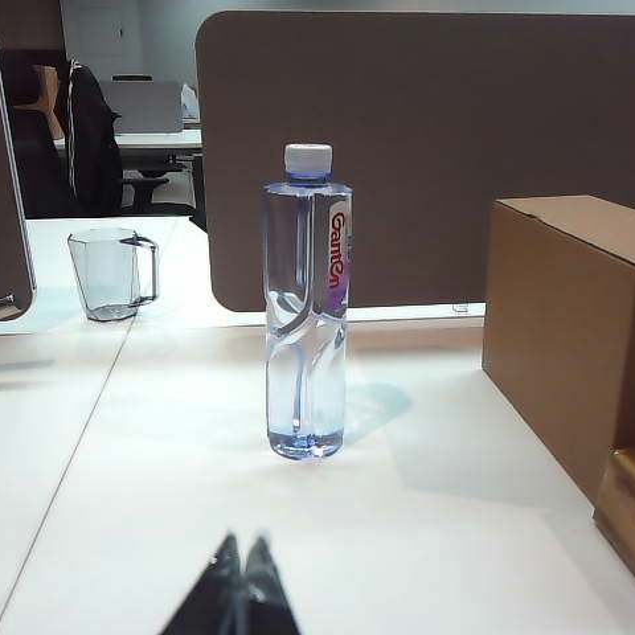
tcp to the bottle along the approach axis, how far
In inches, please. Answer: 12.2 in
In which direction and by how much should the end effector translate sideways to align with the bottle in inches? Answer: 0.4 in to the right
